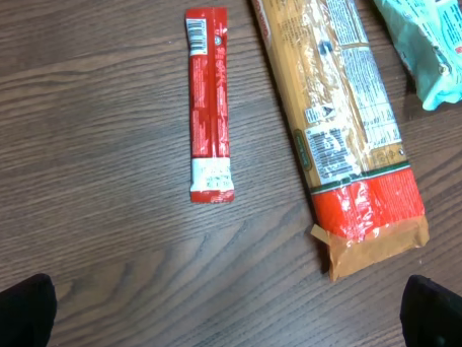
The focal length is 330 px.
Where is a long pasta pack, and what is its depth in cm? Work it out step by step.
Location: (370, 211)
Endpoints: (293, 136), (389, 105)
Size in the image = √((389 - 293)² + (136 - 105)²) = 101 px
True size ≈ 7.9 cm
Distance = focal length · true size / size in the image = 330 · 7.9 / 101 = 25.8 cm
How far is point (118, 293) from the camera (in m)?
0.24
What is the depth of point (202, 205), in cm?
25.7
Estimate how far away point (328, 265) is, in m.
0.27
